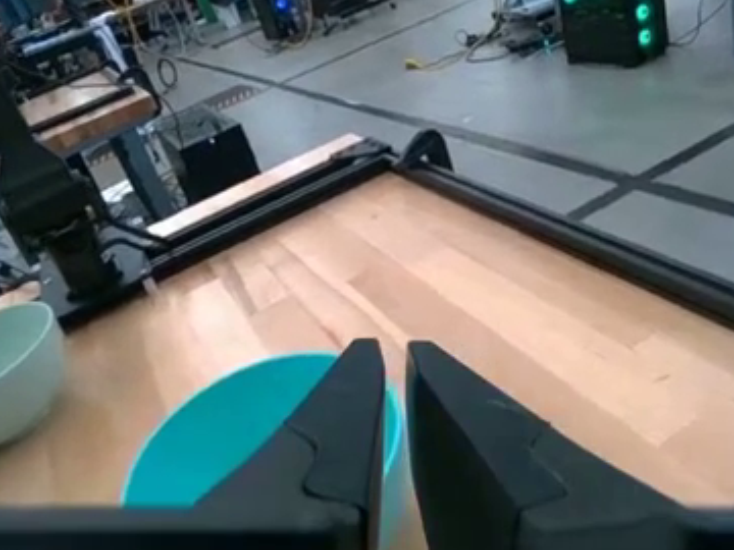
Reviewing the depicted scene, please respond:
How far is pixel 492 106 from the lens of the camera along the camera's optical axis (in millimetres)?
3396

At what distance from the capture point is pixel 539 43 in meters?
4.07

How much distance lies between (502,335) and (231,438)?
0.655ft

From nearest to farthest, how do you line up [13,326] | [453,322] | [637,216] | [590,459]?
1. [590,459]
2. [453,322]
3. [13,326]
4. [637,216]

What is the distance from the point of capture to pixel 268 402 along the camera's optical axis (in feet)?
1.25

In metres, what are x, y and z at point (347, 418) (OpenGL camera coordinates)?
(-0.002, -0.017, -0.076)

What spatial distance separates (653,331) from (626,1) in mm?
3251

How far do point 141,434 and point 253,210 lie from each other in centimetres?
34.0

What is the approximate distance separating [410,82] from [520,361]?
152.27 inches

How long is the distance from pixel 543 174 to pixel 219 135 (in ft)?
4.17

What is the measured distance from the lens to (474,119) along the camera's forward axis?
10.803 ft

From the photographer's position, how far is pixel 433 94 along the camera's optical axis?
12.509ft

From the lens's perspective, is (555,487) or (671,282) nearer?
(555,487)

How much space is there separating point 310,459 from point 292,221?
2.250 ft

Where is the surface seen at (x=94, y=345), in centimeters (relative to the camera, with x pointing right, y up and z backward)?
(-26.2, -6.7, -62.3)

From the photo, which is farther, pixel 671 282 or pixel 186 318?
pixel 186 318

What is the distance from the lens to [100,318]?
667mm

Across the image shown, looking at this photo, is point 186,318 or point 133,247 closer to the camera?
point 186,318

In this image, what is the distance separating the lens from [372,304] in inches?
21.64

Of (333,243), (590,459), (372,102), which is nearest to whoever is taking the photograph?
(590,459)

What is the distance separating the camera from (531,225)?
569mm

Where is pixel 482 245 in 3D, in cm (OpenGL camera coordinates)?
(10.0, 2.6, -58.0)

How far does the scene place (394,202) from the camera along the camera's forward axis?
0.71 metres
